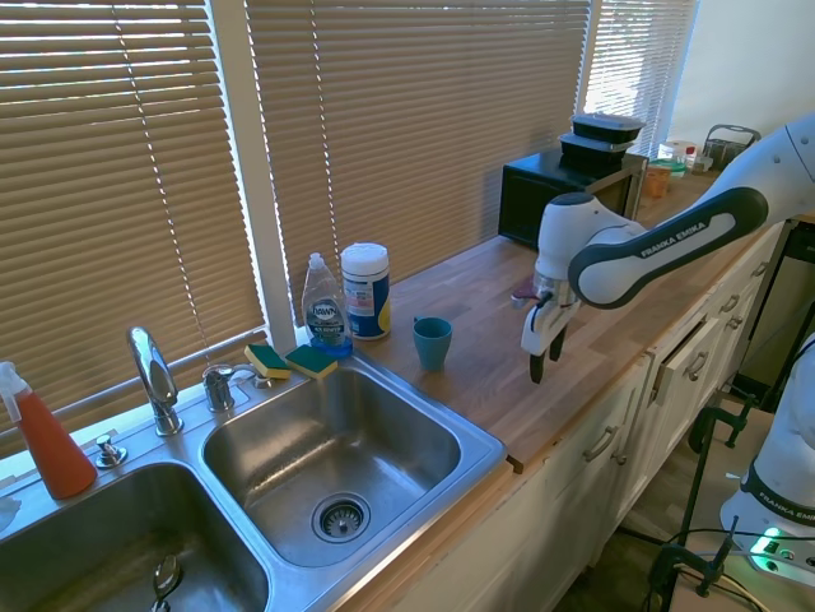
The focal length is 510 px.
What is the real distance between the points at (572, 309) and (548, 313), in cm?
12.8
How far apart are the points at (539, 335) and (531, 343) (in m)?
0.021
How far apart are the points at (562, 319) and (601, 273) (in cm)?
21.7
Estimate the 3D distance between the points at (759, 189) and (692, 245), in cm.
9.6
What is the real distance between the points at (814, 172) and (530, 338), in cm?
43.2
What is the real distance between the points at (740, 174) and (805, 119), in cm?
8.8
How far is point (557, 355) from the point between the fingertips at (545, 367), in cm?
4.1
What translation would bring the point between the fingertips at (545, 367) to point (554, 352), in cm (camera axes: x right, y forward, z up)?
2.3, 2.0, 2.8
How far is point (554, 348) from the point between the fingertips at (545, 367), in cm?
4.5
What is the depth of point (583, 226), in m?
0.800
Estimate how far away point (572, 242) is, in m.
0.811
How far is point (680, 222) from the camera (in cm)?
65.8
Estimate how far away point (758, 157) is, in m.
0.633
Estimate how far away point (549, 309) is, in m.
0.861
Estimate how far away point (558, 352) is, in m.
1.010
